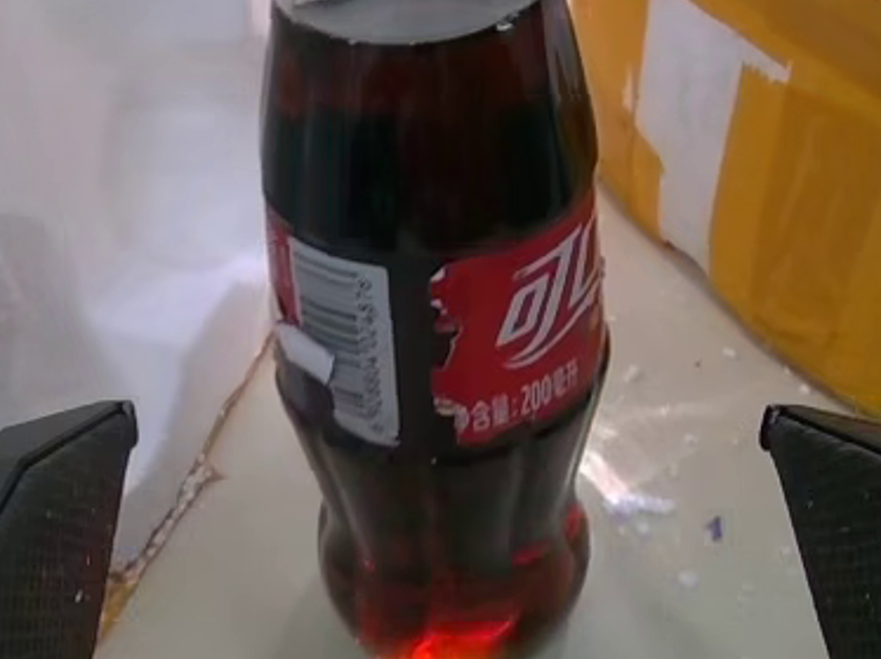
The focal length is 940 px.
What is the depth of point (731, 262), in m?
0.248
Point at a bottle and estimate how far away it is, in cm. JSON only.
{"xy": [425, 128], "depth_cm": 11.9}
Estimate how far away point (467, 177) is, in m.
0.122
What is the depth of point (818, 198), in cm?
20.8
